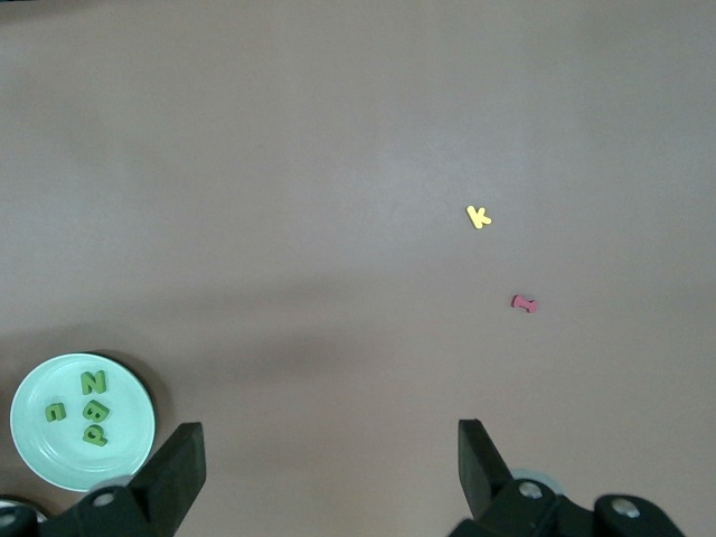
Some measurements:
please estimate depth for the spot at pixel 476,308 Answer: The depth is 602 mm.
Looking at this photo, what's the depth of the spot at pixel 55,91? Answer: 577 mm, roughly.
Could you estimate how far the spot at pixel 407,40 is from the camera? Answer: The spot at pixel 407,40 sits about 569 mm away.
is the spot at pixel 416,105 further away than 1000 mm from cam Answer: no
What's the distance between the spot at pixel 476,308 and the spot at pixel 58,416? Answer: Close to 609 mm.
